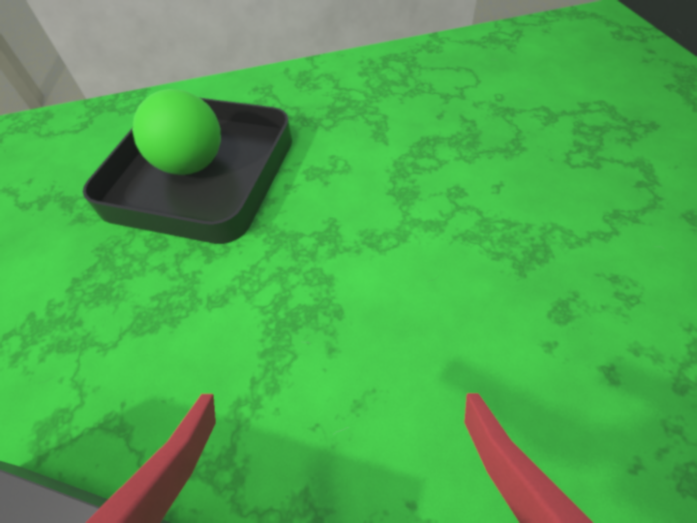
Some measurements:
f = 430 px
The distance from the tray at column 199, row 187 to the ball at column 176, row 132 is 53 mm.
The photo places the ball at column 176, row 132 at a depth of 324 mm.
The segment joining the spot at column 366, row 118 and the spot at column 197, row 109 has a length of 156 mm.
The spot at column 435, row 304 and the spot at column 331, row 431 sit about 106 mm from each other.
